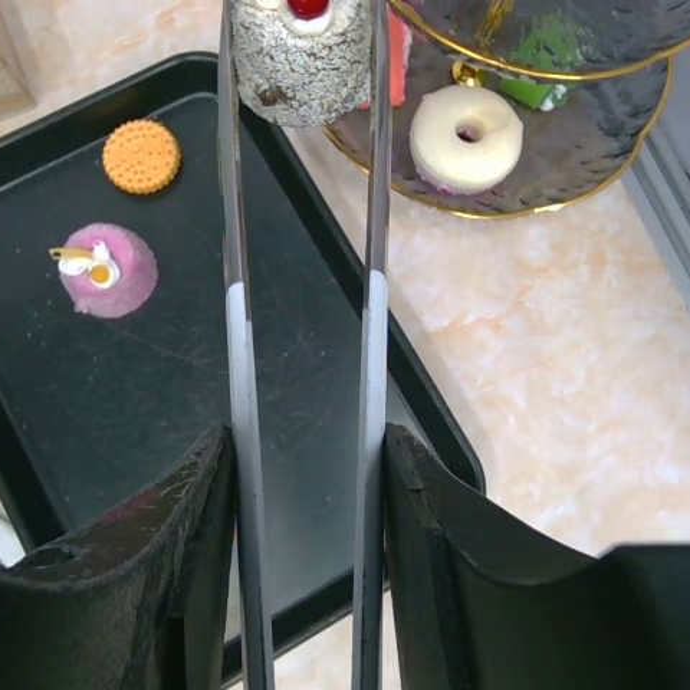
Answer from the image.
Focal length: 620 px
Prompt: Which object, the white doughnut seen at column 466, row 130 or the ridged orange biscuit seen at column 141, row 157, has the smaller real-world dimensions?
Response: The ridged orange biscuit

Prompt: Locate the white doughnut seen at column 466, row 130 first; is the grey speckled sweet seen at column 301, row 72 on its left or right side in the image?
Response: Left

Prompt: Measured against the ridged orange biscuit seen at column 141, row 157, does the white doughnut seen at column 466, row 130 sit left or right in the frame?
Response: Right

